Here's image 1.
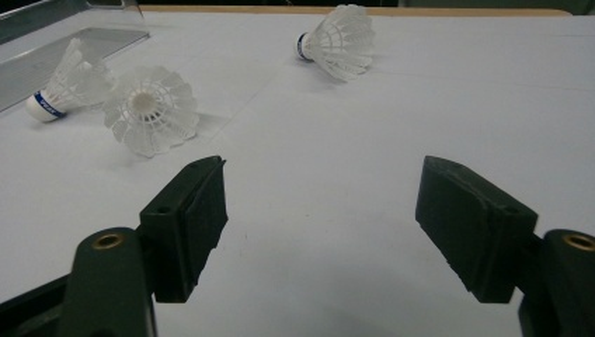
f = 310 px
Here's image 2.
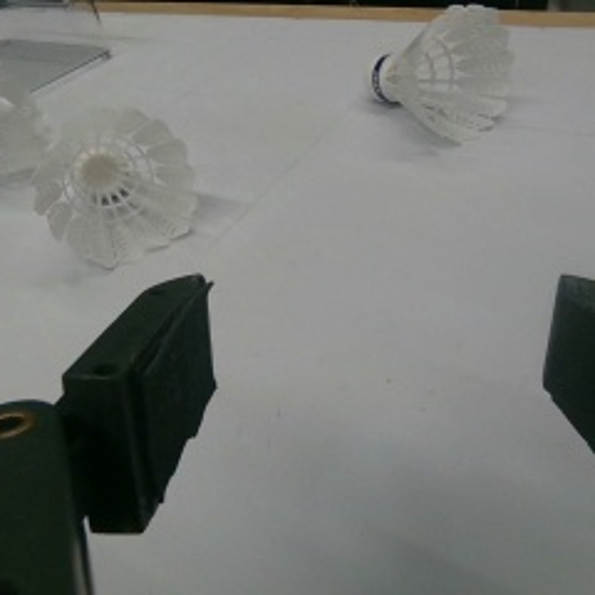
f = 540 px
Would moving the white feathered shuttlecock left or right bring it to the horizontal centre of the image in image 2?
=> Right
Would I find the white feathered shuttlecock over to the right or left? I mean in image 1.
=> Left
